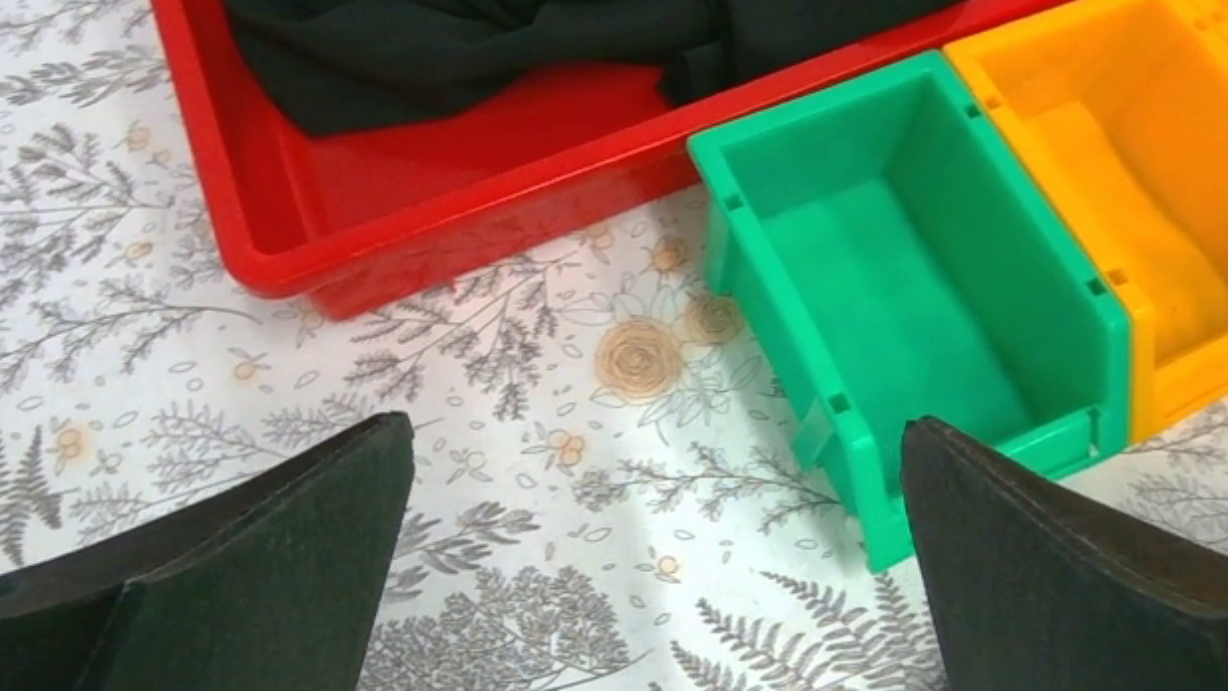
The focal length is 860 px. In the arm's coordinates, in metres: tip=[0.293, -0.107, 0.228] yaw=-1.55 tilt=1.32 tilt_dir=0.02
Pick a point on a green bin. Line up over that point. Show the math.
Green bin: pixel (928, 265)
Spot straight below the gripper: (662, 604)
Gap right in the image ≈ 0.126 m
Gap up in the image ≈ 0.155 m
Image right, in the arm's axes = (cos(yaw), sin(yaw)) = (cos(-1.55), sin(-1.55)) = (0.021, -1.000)
Image up, in the arm's axes = (-sin(yaw), cos(yaw)) = (1.000, 0.021)
Move = gap right × image right + gap up × image up = 0.126 × (0.021, -1.000) + 0.155 × (1.000, 0.021) = (0.158, -0.123) m
New position = tip + move = (0.293, -0.107) + (0.158, -0.123) = (0.451, -0.230) m
Length of the move = √(0.158² + (-0.123)²) = 0.200 m
Lined up to begin with (within 0.02 m)? 0.200 ≥ 0.02, so no
